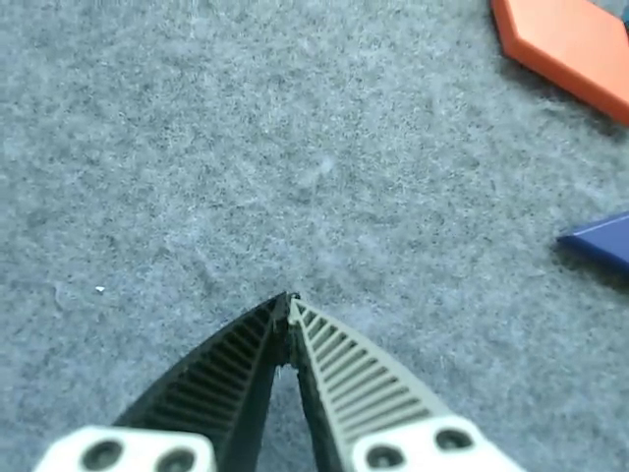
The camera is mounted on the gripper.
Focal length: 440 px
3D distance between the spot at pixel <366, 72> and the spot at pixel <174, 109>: 2.7 in
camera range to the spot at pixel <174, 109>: 6.1 in
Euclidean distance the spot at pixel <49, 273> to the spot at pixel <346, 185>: 4.1 in
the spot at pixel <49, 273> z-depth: 5.8 in
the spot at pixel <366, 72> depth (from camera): 6.1 in
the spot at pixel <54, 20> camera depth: 6.4 in
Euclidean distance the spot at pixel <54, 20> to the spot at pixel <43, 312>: 4.2 in
